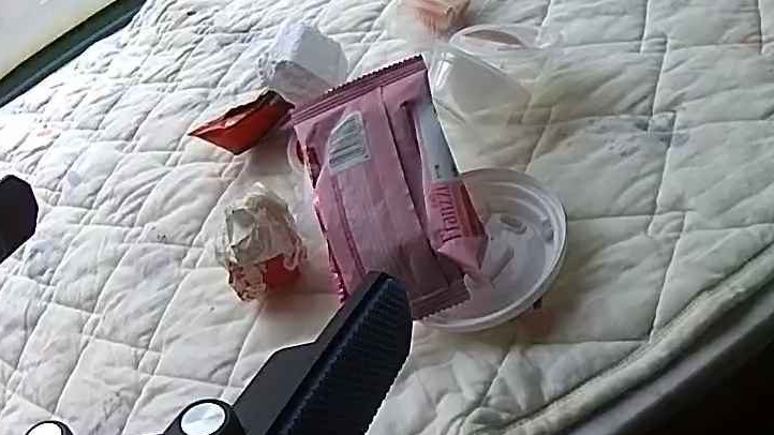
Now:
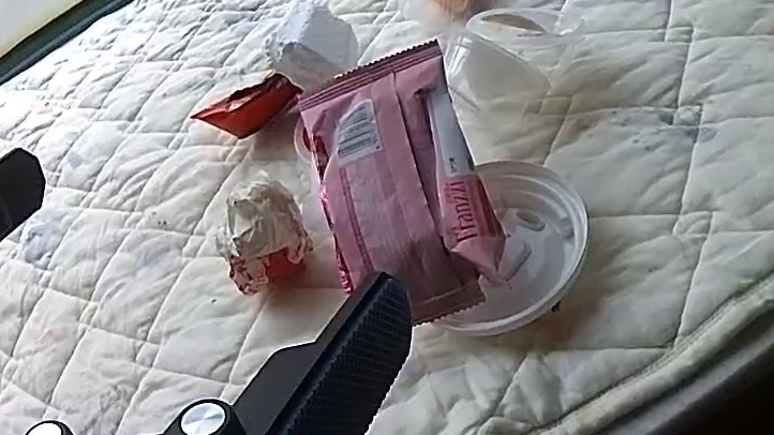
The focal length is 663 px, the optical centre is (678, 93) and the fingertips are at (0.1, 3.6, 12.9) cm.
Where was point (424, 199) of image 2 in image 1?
[411, 204]
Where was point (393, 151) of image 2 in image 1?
[382, 160]
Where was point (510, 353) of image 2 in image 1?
[495, 347]
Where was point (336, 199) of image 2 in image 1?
[328, 207]
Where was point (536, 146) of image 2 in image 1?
[518, 154]
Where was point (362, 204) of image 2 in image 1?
[353, 210]
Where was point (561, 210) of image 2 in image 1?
[541, 214]
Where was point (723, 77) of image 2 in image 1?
[695, 85]
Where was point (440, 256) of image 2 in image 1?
[427, 258]
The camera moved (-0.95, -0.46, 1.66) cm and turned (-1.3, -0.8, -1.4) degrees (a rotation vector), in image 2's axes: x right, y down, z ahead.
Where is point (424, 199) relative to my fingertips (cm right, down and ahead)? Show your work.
Same point in image 1: (411, 204)
Lens distortion: large, but it mostly cancels out here
Without the rotation = (411, 204) rotated by (1.3, 0.8, 1.4) degrees = (420, 182)
Shift in y = 182 - 199 = -17 px
Pixels from centre = 182 - 93 = 89 px
Depth = (focal length × move down - pixels from centre × move ahead) / shift = (663 × (-0.46) - 89 × 1.66) / (-17) = (-304.98 - 147.74) / (-17) = -452.72 / (-17) = 26.6 cm
Right of the camera ≈ -10.8 cm
Down from the camera ≈ 4.5 cm
From the fingertips = (right, down, depth) - fingertips = (-10.8, 4.5, 26.6) - (0.1, 3.6, 12.9) = (-10.9, 0.9, 13.7) cm
Between the fingers? no
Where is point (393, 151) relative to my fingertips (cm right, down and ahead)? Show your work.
Same point in image 1: (382, 160)
Lens distortion: large, but it mostly cancels out here
Without the rotation = (382, 160) rotated by (1.3, 0.8, 1.4) degrees = (392, 137)
Shift in y = 137 - 151 = -14 px
Pixels from centre = 137 - 93 = 44 px
Depth = (focal length × move down - pixels from centre × move ahead) / shift = (663 × (-0.46) - 44 × 1.66) / (-14) = (-304.98 - 73.04) / (-14) = -378.02 / (-14) = 27.0 cm
Right of the camera ≈ -12.4 cm
Down from the camera ≈ 2.6 cm
From the fingertips = (right, down, depth) - fingertips = (-12.4, 2.6, 27.0) - (0.1, 3.6, 12.9) = (-12.5, -1.0, 14.1) cm
Between the fingers? no
